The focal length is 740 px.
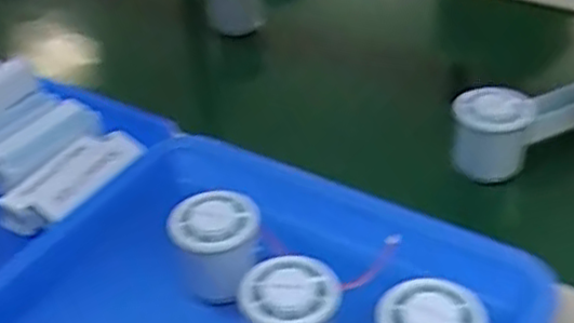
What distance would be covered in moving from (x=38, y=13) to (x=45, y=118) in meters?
0.64

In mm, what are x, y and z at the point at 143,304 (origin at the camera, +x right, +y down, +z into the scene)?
(-110, 109, 562)

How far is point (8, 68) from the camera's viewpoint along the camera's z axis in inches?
26.46

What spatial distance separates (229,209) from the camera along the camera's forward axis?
1.642ft

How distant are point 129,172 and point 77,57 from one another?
2.954ft

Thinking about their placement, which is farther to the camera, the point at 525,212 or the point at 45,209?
the point at 525,212

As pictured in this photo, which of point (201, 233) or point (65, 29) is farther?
point (65, 29)

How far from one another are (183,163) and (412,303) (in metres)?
0.24

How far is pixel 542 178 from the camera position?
0.64m

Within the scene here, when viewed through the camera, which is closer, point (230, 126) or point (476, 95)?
point (476, 95)

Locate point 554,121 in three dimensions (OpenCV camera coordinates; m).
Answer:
(0.214, -0.032, 0.609)

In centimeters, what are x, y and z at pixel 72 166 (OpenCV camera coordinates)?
(-17.5, 0.4, 59.8)

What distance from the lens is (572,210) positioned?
2.088ft

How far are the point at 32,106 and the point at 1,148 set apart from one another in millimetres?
64

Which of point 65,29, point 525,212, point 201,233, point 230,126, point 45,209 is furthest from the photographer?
point 65,29

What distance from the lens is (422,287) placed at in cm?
44.0

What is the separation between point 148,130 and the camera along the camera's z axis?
62.3cm

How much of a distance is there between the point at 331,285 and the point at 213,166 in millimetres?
179

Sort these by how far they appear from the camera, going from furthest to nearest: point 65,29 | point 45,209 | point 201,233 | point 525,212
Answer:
point 65,29, point 525,212, point 45,209, point 201,233

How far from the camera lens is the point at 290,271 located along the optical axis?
454 millimetres

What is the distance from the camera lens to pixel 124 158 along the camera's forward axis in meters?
0.60

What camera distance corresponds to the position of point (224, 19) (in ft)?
2.71

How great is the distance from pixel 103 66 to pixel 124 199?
1.36 meters
